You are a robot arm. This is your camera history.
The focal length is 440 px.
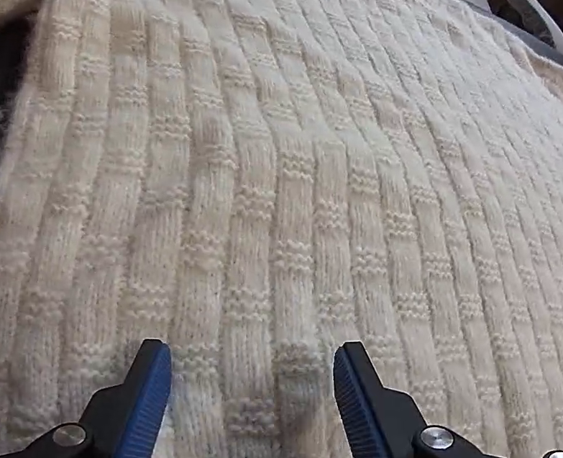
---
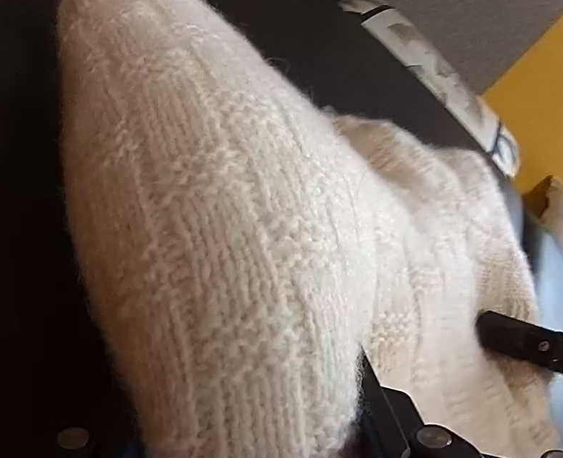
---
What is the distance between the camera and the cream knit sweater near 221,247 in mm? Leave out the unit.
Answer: 85
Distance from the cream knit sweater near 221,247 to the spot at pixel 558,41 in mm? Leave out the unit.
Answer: 1009
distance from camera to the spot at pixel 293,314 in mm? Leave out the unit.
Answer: 85
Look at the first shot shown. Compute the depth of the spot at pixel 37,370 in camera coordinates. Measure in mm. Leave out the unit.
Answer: 106
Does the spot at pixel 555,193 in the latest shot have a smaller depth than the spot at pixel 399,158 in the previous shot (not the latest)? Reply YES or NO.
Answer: NO.
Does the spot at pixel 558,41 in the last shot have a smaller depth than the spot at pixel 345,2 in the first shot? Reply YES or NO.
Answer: NO.
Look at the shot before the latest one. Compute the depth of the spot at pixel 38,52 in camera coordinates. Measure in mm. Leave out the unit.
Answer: 152
